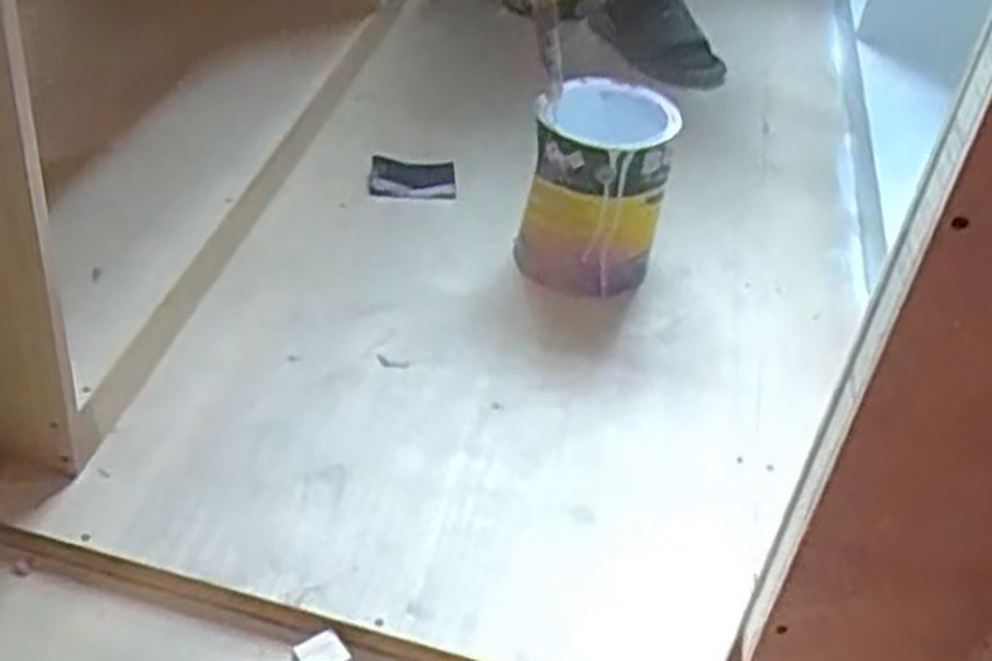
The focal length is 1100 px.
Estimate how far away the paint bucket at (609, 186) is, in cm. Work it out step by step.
Opposite edges: (615, 79), (563, 293)
Real size ~ 25.0 cm
Size in the image = sqrt((615 - 563)**2 + (293 - 79)**2) = 220 px
Distance from the camera = focal length * real size / size in the image = 1100 * 25.0 / 220 = 125.0 cm
